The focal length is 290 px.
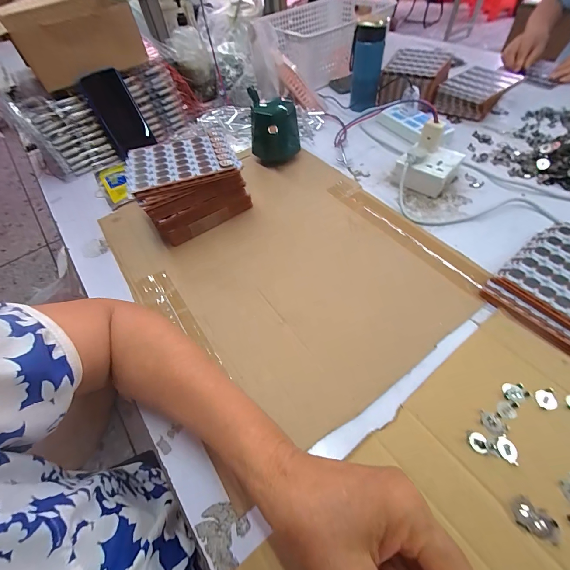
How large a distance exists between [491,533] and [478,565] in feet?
0.087

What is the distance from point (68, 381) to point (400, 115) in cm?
73.7

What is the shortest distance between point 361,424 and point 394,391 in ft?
0.169

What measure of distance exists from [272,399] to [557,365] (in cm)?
31.4

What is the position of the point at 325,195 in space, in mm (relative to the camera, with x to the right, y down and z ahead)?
(73, -161, 512)

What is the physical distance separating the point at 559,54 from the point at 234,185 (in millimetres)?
1096

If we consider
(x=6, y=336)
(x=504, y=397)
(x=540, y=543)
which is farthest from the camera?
(x=504, y=397)

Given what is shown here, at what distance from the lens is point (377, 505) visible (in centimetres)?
16.0

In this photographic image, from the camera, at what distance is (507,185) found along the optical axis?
0.501 meters

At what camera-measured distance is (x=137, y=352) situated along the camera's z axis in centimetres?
25.6

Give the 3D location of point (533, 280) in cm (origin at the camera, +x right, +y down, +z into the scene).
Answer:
(31.0, -0.6, 35.7)

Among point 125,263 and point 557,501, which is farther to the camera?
point 125,263

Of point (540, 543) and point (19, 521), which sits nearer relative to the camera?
point (19, 521)

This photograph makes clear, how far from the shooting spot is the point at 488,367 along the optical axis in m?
0.316

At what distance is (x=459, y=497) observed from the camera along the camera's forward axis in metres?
0.249

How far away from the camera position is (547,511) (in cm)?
24.0

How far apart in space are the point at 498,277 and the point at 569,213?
224 millimetres

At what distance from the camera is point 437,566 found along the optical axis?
0.504ft

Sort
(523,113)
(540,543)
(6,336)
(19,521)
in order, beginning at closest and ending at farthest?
(19,521), (6,336), (540,543), (523,113)

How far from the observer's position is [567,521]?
0.237 m

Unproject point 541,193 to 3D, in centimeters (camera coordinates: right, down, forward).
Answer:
(43.4, -15.4, 48.3)

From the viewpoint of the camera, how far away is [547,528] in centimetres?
23.4

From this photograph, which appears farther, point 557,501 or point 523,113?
point 523,113
